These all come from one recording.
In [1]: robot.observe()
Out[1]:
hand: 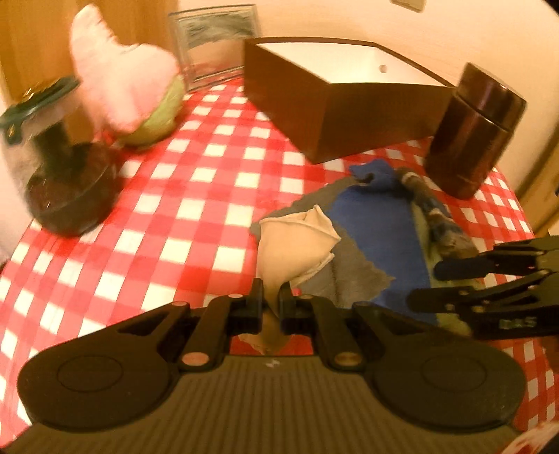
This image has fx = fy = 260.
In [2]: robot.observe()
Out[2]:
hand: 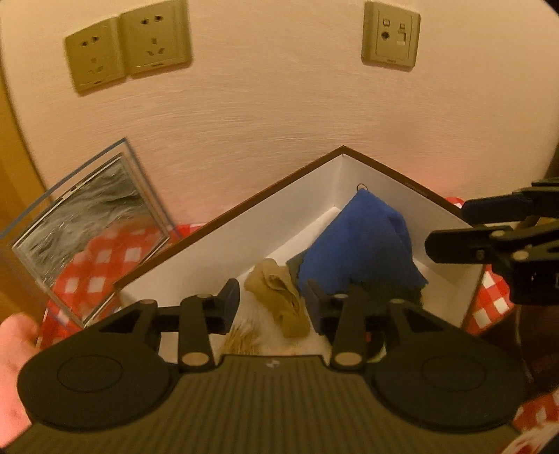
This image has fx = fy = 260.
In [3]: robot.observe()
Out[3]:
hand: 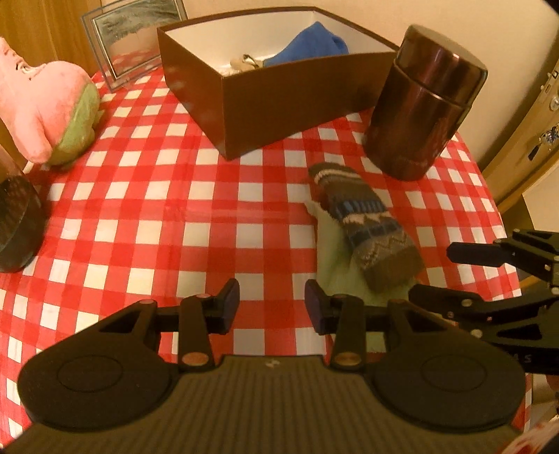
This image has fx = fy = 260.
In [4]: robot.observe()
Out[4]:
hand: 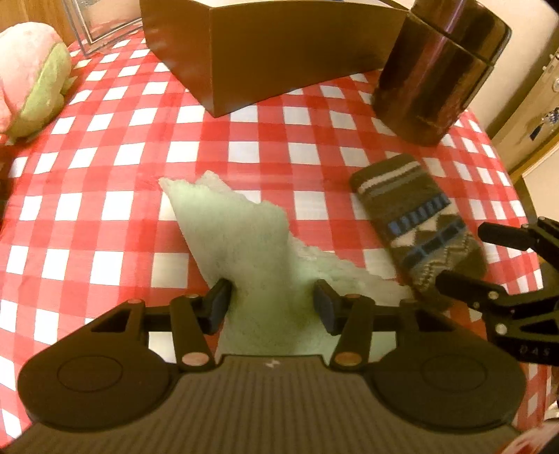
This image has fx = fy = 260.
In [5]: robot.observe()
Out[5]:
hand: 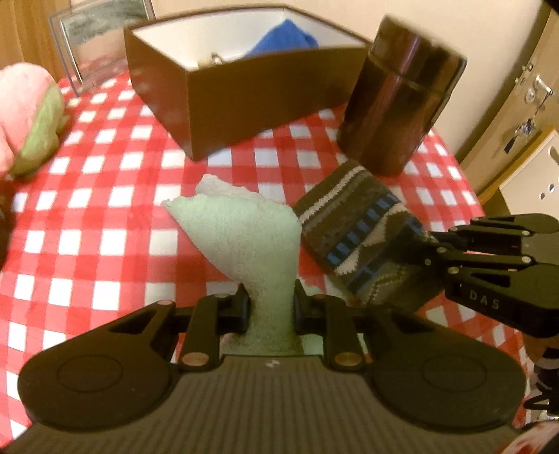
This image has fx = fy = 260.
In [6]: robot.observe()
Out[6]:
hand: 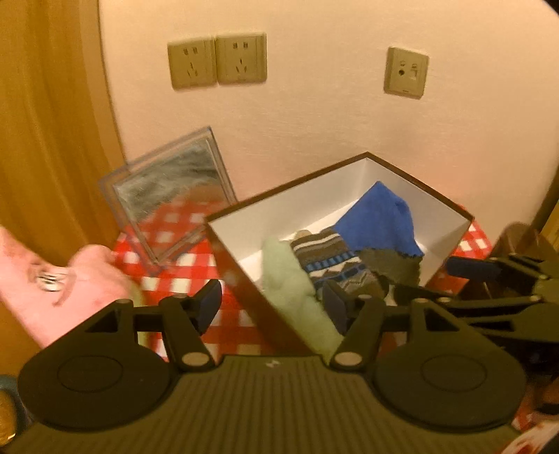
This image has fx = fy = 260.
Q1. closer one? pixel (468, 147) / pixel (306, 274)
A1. pixel (306, 274)

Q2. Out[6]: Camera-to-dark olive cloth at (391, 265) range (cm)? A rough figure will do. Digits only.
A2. 38

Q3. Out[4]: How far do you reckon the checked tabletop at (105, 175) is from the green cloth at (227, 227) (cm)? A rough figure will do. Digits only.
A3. 15

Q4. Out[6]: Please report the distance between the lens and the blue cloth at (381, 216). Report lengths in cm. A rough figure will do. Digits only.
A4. 40

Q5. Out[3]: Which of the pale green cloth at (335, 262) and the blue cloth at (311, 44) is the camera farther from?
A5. blue cloth

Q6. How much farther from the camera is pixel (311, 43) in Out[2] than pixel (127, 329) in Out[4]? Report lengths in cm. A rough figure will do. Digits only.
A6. 19

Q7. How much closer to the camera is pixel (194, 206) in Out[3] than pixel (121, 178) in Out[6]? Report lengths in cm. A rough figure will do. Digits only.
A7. 5

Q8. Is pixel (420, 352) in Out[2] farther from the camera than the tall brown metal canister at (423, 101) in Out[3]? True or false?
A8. False.

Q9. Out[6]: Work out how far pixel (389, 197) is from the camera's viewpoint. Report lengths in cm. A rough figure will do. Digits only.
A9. 40

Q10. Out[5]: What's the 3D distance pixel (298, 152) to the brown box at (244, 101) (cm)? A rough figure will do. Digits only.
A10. 10

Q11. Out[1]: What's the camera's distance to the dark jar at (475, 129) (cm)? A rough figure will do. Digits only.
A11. 25

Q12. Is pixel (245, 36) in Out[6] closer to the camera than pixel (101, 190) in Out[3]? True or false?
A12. False.

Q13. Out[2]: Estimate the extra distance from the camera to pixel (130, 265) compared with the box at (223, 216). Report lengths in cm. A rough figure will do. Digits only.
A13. 5

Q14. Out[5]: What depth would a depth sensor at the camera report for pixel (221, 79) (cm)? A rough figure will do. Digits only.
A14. 22

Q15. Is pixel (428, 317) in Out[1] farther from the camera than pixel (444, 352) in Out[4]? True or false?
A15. True.

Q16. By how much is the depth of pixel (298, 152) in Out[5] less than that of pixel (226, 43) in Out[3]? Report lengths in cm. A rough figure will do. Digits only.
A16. 8

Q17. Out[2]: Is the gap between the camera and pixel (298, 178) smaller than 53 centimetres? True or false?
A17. True.

